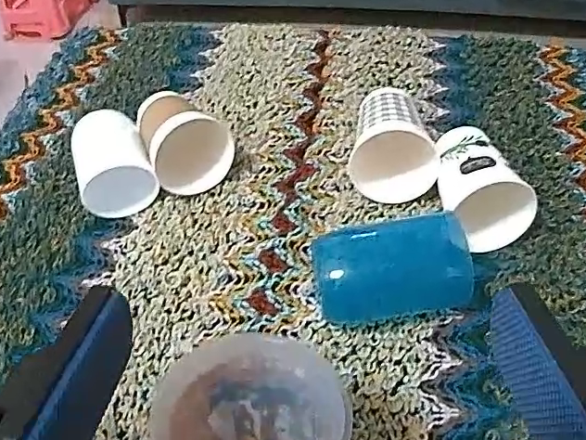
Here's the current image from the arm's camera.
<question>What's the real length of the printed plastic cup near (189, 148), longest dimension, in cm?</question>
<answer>9.1 cm</answer>
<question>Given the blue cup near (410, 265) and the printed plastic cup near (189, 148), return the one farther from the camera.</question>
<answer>The printed plastic cup</answer>
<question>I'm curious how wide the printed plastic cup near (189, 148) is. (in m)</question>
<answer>0.064 m</answer>
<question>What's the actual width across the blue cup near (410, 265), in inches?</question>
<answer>2.5 in</answer>
